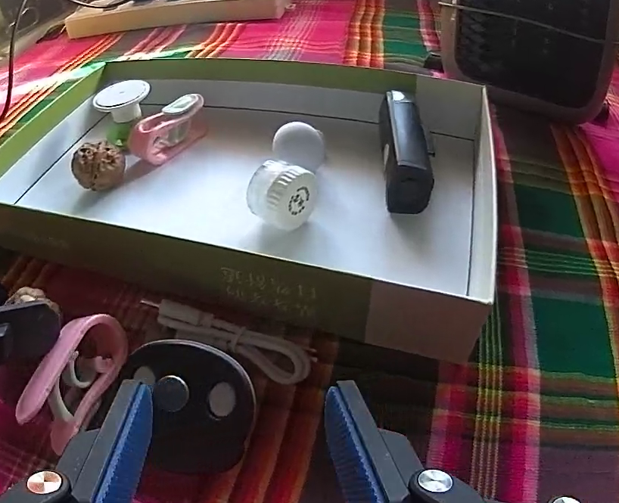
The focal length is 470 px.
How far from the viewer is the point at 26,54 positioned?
1.448 ft

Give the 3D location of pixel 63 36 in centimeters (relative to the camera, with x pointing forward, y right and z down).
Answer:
(47.3, -29.1, -27.2)

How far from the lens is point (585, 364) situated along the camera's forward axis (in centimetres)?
15.4

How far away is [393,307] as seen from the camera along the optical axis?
142mm

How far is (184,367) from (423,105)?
0.614 ft

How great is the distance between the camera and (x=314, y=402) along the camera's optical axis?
0.487 feet

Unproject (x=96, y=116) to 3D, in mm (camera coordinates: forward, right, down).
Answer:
(279, -139, -92)

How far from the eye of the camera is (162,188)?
227 millimetres

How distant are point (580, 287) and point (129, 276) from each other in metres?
0.192

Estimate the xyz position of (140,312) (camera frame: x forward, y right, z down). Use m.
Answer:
(0.175, -0.066, 0.024)

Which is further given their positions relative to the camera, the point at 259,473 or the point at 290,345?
the point at 290,345

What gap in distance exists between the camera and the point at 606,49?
0.218 m

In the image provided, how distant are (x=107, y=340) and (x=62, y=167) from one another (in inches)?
5.75

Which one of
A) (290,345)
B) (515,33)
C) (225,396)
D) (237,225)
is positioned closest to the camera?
(225,396)

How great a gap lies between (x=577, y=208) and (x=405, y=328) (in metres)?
0.138

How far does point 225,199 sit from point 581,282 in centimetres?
16.9

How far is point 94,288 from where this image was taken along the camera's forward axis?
183 mm

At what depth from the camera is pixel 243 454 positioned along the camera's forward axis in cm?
13.5

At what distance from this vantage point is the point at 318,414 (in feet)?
0.478

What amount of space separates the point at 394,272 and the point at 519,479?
3.65 inches

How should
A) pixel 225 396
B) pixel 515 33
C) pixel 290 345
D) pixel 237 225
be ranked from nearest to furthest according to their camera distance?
pixel 225 396 < pixel 290 345 < pixel 237 225 < pixel 515 33

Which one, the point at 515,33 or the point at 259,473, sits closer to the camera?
the point at 259,473

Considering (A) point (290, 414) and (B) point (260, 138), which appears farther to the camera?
(B) point (260, 138)
